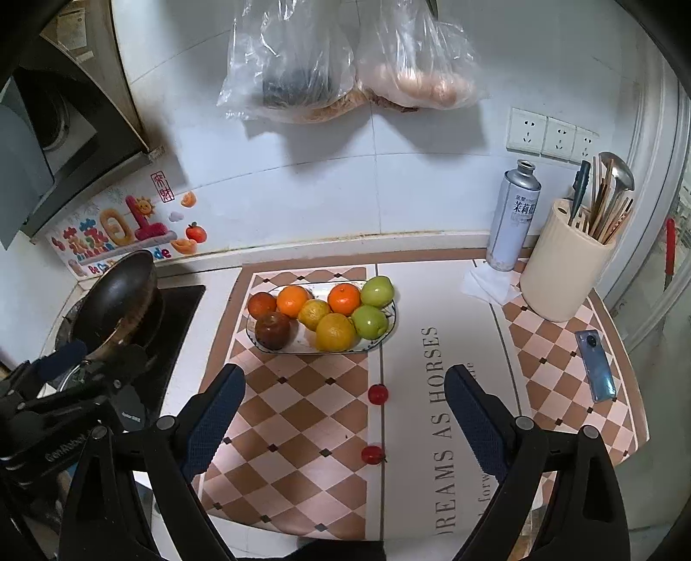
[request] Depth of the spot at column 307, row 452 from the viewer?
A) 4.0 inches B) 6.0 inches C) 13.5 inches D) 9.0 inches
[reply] C)
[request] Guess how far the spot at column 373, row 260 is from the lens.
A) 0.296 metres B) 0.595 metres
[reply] B)
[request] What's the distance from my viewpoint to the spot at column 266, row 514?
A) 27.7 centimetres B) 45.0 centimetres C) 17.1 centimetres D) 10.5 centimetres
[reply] A)
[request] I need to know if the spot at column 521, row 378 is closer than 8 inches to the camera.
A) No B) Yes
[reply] A)
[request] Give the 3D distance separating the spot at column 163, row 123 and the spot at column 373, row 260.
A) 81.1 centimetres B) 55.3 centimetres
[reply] B)
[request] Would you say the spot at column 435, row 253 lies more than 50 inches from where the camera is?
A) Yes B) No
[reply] B)
